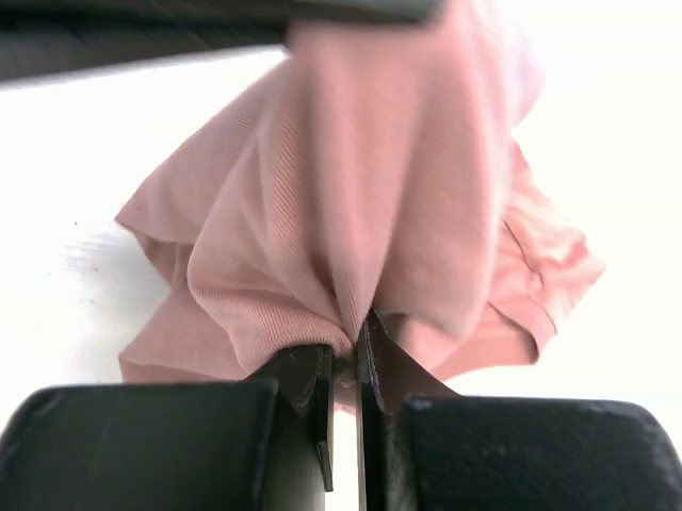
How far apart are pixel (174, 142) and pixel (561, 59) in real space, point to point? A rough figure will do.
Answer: 0.28 m.
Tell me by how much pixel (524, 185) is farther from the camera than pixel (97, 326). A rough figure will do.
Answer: 0.06 m.
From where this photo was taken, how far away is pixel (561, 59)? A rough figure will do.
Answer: 0.31 m.
